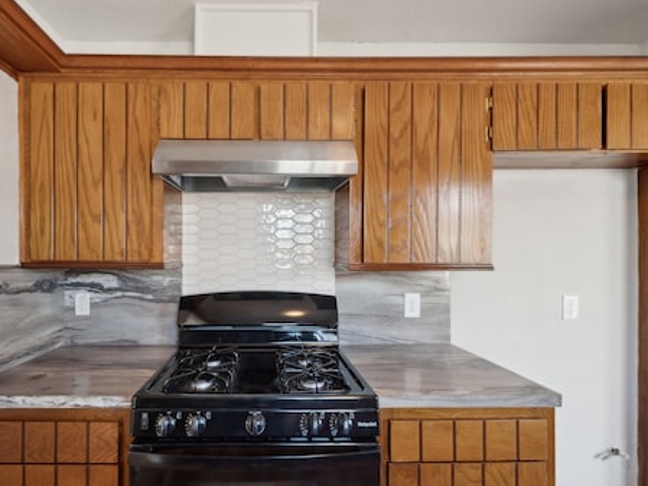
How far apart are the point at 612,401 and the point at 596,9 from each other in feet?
6.28

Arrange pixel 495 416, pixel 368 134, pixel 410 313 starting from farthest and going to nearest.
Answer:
pixel 410 313, pixel 368 134, pixel 495 416

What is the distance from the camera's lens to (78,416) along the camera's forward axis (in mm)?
1246

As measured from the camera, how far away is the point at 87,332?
1950mm

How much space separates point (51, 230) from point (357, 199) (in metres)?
1.27

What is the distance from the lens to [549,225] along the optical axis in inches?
93.1

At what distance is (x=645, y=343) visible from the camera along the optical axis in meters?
2.34

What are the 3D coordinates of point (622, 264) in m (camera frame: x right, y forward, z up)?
(1.54, 2.40, -0.12)

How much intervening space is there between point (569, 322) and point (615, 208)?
25.0 inches

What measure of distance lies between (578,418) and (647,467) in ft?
1.25

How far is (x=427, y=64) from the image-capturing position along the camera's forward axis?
5.97 feet

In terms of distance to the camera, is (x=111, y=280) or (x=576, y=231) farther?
(x=576, y=231)

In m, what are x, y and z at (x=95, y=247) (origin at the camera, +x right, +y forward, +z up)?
(-0.95, 1.66, -0.02)

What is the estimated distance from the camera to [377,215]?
1.81 meters

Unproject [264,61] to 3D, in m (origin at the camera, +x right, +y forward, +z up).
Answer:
(-0.25, 1.74, 0.73)

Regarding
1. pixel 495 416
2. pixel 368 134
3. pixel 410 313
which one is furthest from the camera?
pixel 410 313

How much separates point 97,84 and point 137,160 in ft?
1.15

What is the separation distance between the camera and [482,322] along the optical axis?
230cm

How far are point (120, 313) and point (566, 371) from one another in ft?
7.63

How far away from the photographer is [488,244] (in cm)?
187

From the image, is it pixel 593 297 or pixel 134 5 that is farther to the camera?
pixel 593 297

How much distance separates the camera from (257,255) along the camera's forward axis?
6.77 ft
